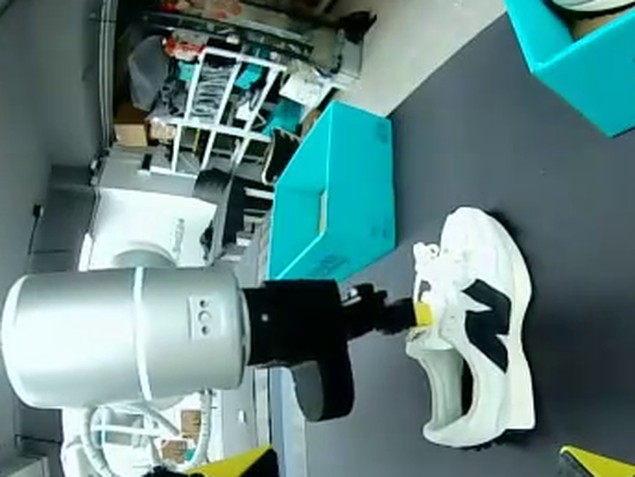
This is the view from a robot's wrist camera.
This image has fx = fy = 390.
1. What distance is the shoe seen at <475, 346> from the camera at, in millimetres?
That's 354 mm.
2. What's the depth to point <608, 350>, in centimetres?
Looks like 28.1 cm.
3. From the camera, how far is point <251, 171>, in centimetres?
Roughly 521.0 cm from the viewpoint.
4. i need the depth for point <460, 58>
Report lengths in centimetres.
I'd say 61.5 cm.
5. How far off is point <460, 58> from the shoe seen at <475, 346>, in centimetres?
Roughly 51.9 cm in a straight line.
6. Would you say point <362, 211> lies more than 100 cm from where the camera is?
nope
